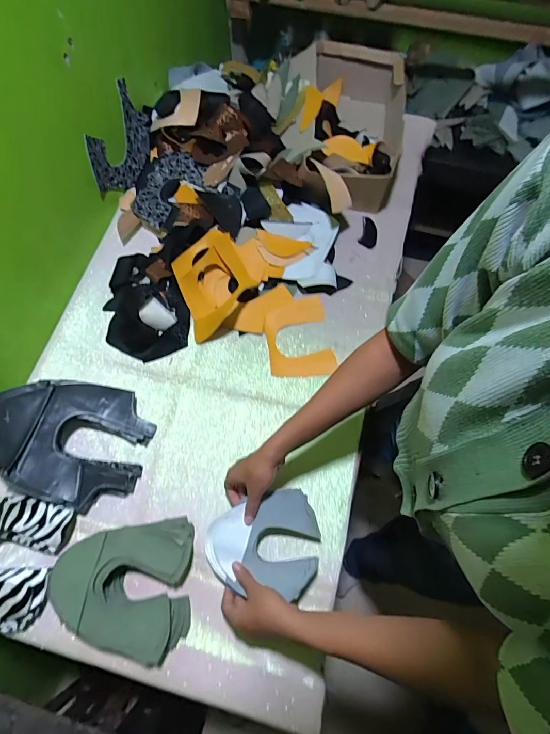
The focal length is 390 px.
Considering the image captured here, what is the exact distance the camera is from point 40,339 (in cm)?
71.9

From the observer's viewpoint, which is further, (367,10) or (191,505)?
(367,10)

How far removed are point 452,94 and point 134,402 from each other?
1.219 meters

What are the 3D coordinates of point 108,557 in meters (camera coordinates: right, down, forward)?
(-0.228, 0.259, 0.529)

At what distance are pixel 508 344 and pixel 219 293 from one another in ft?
1.890

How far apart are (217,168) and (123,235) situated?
0.787 ft

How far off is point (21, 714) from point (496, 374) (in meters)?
0.751

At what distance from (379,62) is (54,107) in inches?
27.40

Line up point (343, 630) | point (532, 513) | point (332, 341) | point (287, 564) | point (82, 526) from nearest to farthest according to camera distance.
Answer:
point (532, 513) → point (343, 630) → point (287, 564) → point (82, 526) → point (332, 341)

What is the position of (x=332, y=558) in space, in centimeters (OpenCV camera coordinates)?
(8.9, 29.4, 59.6)

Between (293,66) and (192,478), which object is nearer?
(192,478)

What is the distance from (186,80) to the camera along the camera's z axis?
863mm

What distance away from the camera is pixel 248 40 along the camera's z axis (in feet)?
3.769

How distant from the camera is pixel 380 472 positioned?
1317 millimetres

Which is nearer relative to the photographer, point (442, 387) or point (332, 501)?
point (442, 387)

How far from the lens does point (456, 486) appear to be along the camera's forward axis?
294 millimetres

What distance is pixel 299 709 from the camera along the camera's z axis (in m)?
0.530

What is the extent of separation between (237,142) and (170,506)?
2.393 ft

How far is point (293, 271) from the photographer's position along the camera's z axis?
751mm

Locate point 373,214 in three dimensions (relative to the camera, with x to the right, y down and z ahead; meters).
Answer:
(0.212, -0.329, 0.837)

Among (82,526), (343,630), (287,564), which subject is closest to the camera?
(343,630)

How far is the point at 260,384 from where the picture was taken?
70.5 centimetres

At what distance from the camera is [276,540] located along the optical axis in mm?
611
